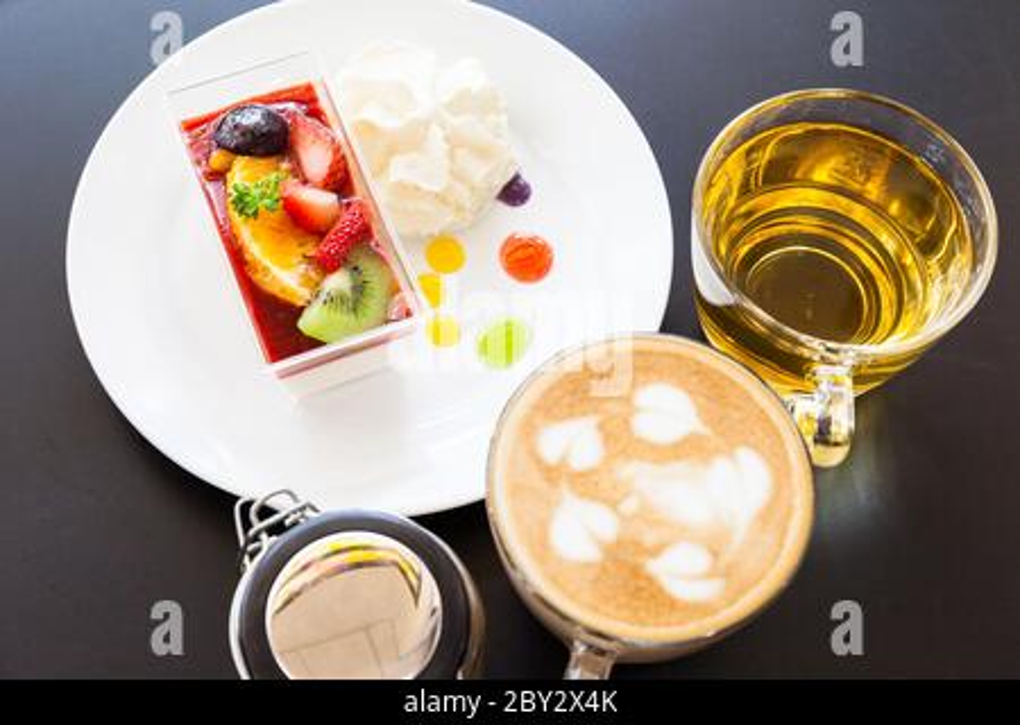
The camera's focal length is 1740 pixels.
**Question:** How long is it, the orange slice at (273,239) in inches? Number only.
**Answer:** 1.9

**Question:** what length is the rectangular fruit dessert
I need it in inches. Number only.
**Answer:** 3.9

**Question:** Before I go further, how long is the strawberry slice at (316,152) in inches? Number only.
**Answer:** 1.0

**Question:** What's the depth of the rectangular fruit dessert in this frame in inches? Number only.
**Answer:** 20.9

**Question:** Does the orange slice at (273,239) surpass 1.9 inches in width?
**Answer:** no

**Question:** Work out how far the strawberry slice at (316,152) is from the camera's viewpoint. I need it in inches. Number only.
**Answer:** 21.1

